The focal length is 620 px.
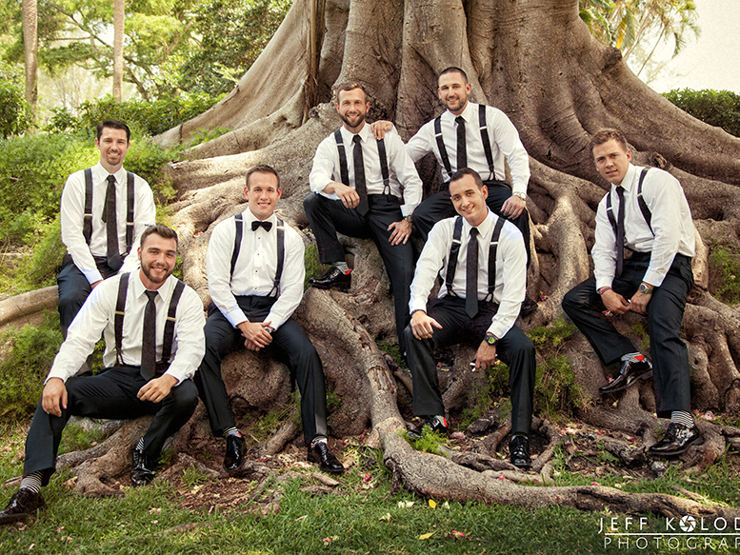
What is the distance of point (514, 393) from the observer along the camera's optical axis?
15.1ft

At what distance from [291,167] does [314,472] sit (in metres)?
4.02

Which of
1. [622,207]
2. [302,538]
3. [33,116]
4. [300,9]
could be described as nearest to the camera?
[302,538]

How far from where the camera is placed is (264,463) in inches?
181

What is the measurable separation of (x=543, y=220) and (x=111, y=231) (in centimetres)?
438

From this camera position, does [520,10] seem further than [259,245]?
Yes

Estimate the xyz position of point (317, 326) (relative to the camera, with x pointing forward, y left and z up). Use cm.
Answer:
(561, 47, -44)

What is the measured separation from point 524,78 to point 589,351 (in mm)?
3807

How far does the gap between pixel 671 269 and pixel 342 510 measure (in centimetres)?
320

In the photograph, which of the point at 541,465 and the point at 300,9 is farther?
the point at 300,9

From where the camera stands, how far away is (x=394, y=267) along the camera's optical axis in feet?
18.8

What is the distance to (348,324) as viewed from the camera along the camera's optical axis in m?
5.45

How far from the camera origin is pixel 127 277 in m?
4.61

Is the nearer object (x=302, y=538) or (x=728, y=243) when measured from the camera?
(x=302, y=538)

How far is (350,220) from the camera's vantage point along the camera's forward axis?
594cm

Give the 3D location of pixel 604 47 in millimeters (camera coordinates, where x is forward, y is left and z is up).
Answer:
(7704, -2904, 2857)

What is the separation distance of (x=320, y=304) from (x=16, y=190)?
4429 millimetres

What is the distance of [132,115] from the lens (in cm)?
1211

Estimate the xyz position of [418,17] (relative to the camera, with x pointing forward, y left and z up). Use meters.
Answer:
(7.18, -0.56, 2.99)

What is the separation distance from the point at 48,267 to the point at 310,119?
344 cm

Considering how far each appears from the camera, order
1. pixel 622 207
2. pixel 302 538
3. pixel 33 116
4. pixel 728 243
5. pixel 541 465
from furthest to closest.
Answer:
pixel 33 116, pixel 728 243, pixel 622 207, pixel 541 465, pixel 302 538

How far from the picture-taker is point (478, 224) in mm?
5070

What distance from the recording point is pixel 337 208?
5.91m
